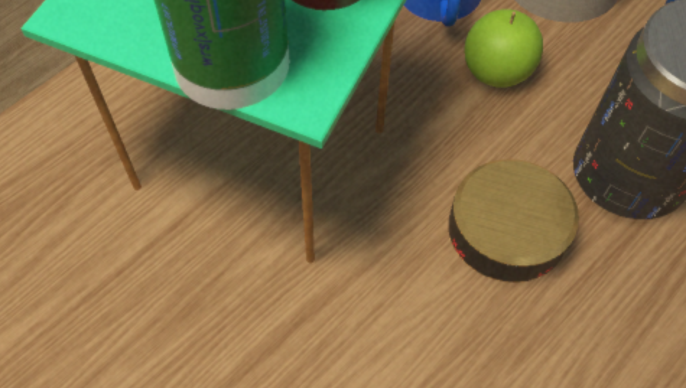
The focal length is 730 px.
Operator: If I'm looking through this camera, how far away is the can at (511, 219)? No need to be exact.
Robot: 50 cm
Operator: Looking at this photo, what's the depth of the jar at (676, 106)? No need to be exact.
Robot: 45 cm
Operator: what depth is point (519, 274) at
No need to be exact.
Robot: 50 cm
Operator: What is the depth value of point (348, 0)? No need to be exact.
Robot: 41 cm
Operator: Is it point (266, 294) or point (334, 120) that's farther from the camera?
Robot: point (266, 294)
Operator: Estimate depth: point (526, 165). No need to be exact.
Robot: 53 cm
Operator: If I'm looking through this camera, how far away is point (610, 209)? No need to be exact.
Robot: 54 cm
Operator: Range to point (347, 143)? No need to be exact.
Robot: 58 cm
